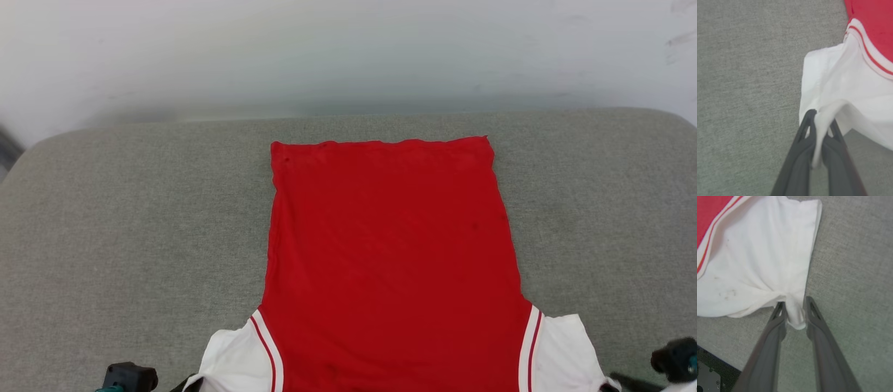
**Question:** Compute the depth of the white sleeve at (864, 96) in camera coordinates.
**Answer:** 149mm

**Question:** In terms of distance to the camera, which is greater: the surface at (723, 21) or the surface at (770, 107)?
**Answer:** the surface at (723, 21)

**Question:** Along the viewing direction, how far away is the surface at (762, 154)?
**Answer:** 142mm

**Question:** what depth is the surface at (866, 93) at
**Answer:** 151mm

